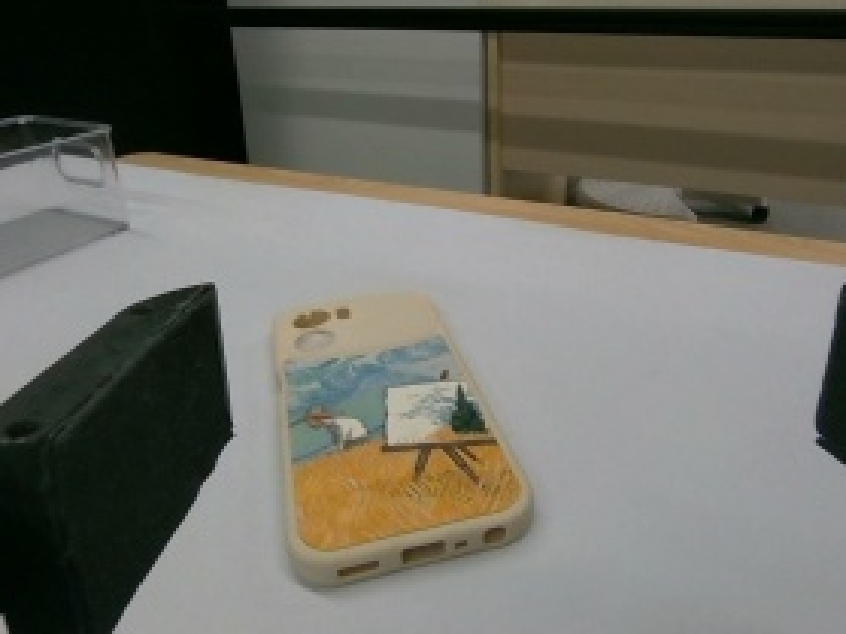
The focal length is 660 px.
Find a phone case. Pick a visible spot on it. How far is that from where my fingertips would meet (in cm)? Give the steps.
Where the fingertips would meet: at (514, 308), depth ~ 11.2 cm
Phone case: at (407, 489), depth ~ 22.0 cm
Forward = object depth - fingertip depth = 22.0 - 11.2 = 10.8 cm
Right of the fingertips ~ -2.7 cm
Down from the fingertips ~ 6.7 cm
Distance = sqrt(forward**2 + right**2 + down**2) = sqrt(10.8**2 + (-2.7)**2 + 6.7**2) = 13.0 cm
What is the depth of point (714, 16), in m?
1.013
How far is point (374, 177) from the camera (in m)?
1.771
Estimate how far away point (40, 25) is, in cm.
107.7
